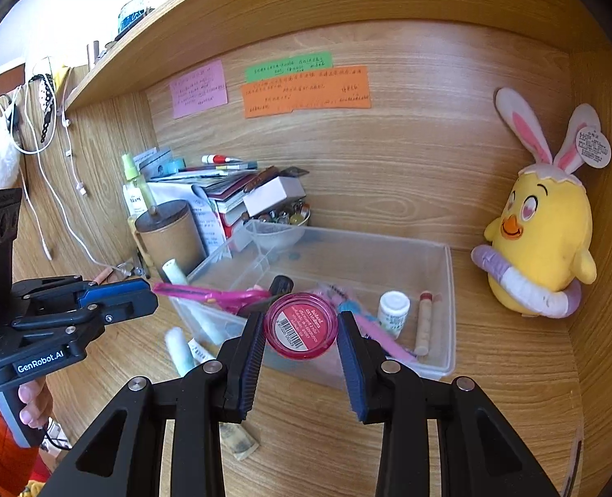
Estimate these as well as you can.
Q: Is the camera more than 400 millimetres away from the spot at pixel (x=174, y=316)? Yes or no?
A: no
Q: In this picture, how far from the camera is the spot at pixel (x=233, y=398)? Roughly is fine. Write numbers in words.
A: sixty-four millimetres
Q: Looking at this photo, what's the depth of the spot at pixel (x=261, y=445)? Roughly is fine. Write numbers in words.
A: one hundred sixty-four millimetres
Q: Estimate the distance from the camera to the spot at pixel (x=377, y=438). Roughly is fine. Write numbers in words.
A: one hundred sixty millimetres
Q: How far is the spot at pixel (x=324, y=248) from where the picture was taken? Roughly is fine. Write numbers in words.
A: three hundred eighteen millimetres
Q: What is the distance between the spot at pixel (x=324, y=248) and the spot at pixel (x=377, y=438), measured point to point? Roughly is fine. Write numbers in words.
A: two hundred twenty-five millimetres
